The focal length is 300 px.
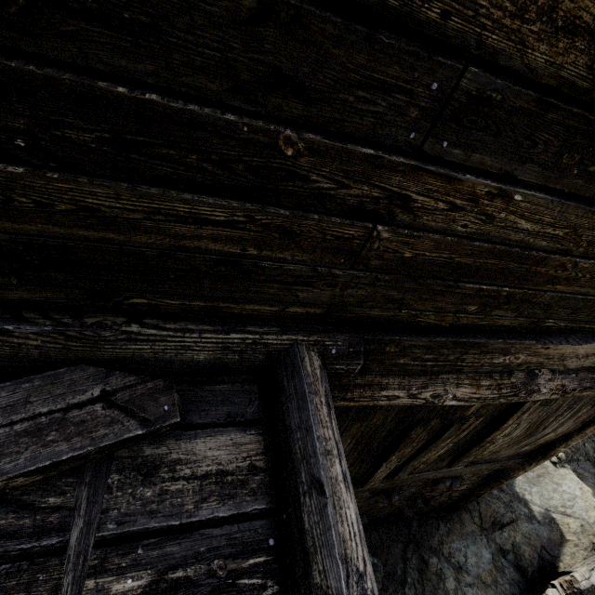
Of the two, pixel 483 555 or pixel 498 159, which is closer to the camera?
pixel 498 159

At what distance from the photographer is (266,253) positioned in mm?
1380

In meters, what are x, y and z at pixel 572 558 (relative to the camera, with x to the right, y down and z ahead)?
(6.35, 6.03, 6.88)

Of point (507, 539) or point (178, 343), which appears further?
point (507, 539)

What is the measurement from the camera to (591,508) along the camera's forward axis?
787 cm

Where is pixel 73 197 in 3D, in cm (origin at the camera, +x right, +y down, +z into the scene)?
(-79, -35, 105)

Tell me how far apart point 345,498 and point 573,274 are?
1953 mm

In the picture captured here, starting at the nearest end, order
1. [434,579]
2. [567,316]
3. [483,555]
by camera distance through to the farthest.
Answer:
[567,316], [434,579], [483,555]

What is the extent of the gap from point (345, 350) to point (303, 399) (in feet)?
1.62

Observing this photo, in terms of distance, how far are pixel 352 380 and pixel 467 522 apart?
720 cm

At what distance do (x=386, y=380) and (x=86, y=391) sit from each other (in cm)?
197

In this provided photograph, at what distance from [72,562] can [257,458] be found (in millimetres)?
799

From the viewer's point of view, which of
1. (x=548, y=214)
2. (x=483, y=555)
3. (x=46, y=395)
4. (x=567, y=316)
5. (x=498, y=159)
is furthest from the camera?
(x=483, y=555)

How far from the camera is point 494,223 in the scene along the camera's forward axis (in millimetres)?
1447

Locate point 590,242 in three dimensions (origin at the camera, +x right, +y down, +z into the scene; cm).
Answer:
(165, -31, 167)

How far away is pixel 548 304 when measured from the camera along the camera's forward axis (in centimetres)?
216

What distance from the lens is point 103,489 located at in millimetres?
1314

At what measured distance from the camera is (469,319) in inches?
85.0

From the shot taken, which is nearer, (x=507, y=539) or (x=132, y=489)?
(x=132, y=489)

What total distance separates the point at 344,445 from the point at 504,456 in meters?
3.41

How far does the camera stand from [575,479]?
8.46 meters

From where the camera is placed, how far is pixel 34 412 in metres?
1.24

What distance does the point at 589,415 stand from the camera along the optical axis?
13.3 feet
